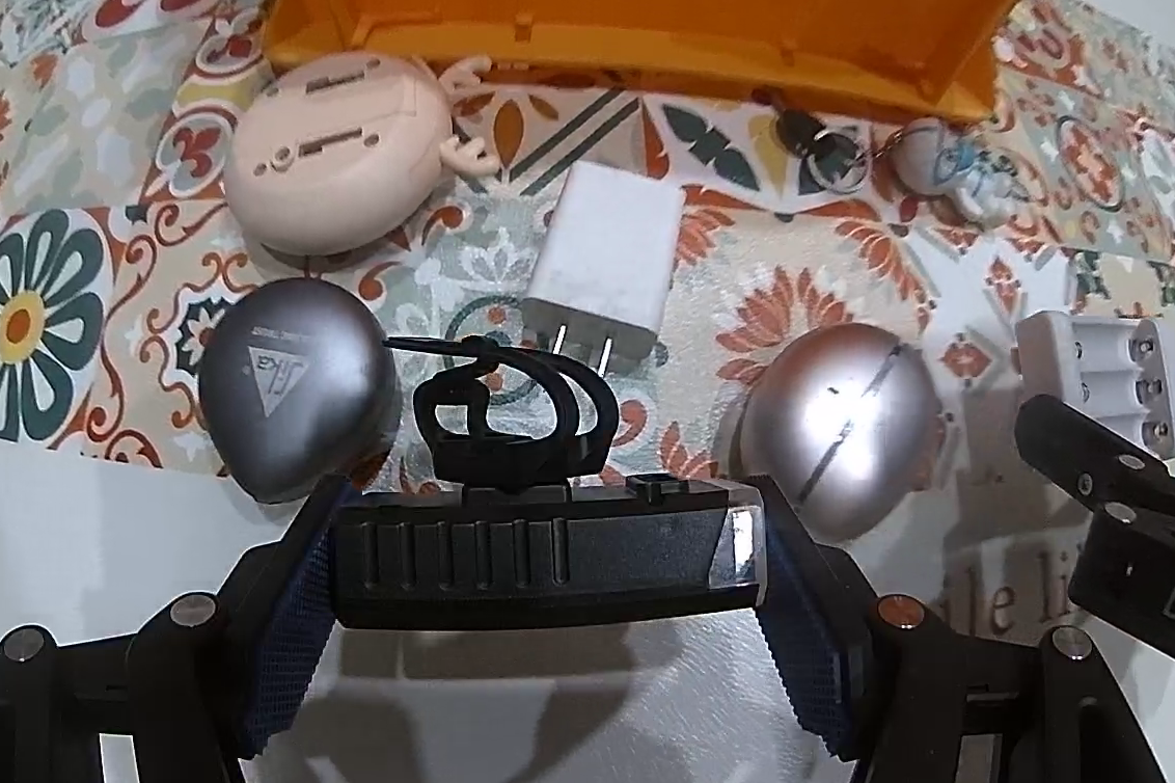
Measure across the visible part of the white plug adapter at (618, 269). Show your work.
Real size ≈ 3.5 cm
Opposite edges: (544, 243), (668, 288)
Size in the image = √((668 - 544)² + (288 - 243)²) = 132 px
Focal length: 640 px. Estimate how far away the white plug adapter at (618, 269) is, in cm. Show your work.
Distance from the camera = focal length · real size / size in the image = 640 · 3.5 / 132 = 17.0 cm
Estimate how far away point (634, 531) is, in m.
0.093
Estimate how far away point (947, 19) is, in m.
0.174
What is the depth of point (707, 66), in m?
0.202
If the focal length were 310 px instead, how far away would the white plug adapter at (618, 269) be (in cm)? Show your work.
Distance from the camera = focal length · real size / size in the image = 310 · 3.5 / 132 = 8.2 cm
